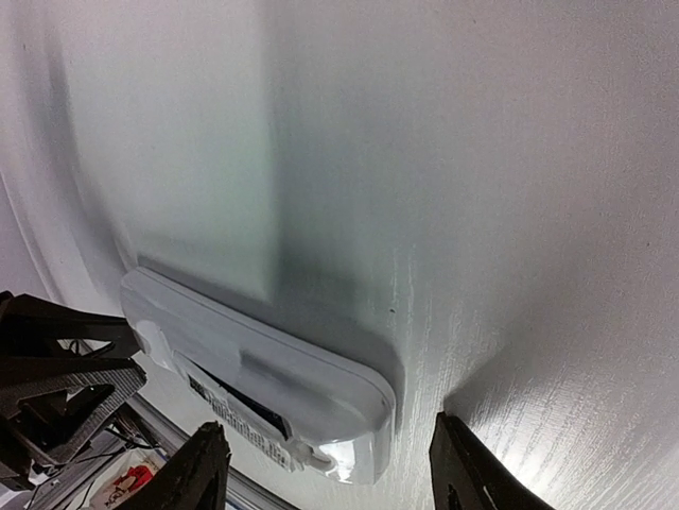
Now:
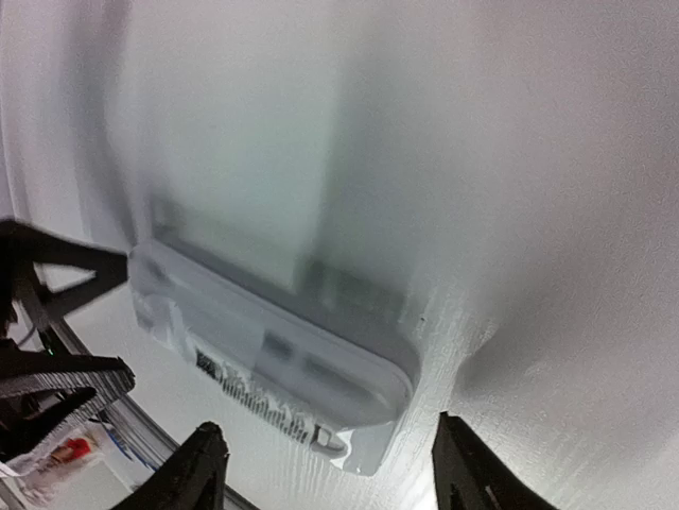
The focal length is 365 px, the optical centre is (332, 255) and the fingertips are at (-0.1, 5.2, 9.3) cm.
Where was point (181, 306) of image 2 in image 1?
[164, 330]
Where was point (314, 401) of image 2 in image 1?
[290, 415]
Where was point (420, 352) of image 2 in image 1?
[397, 346]
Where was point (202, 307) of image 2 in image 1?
[181, 329]
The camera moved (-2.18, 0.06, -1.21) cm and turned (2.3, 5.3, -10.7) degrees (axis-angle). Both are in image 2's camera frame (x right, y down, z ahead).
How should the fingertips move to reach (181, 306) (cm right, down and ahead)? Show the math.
Match in image 1: (164, 330)
Lens distortion: too large to triangulate
Depth: about 12.9 cm
Right of the camera: about -5.7 cm
Down from the camera: about 1.9 cm
From the fingertips = (right, down, depth) - fingertips = (-5.7, 1.9, 12.9) - (-0.1, 5.2, 9.3) = (-5.6, -3.3, 3.6) cm
Is that point where the fingertips would close? no
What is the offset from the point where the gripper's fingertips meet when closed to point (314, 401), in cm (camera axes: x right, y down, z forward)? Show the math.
Match in image 1: (290, 415)
Lens distortion: small
With the camera's turn undone = (290, 415) rotated by (-2.3, -5.3, 10.7) degrees = (223, 422)
Shift in x = 223 - 314 = -91 px
Pixels from centre = 223 - 332 = -109 px
Depth = (focal length * move right - pixels from centre * move ahead) / shift = (365 * (-2.18) - (-109) * (-1.21)) / (-91) = (-795.7 - 131.89) / (-91) = -927.59 / (-91) = 10.2 cm
Right of the camera: about -0.5 cm
Down from the camera: about 4.3 cm
From the fingertips = (right, down, depth) - fingertips = (-0.5, 4.3, 10.2) - (-0.1, 5.2, 9.3) = (-0.4, -0.9, 0.9) cm
Is that point where the fingertips would close? maybe
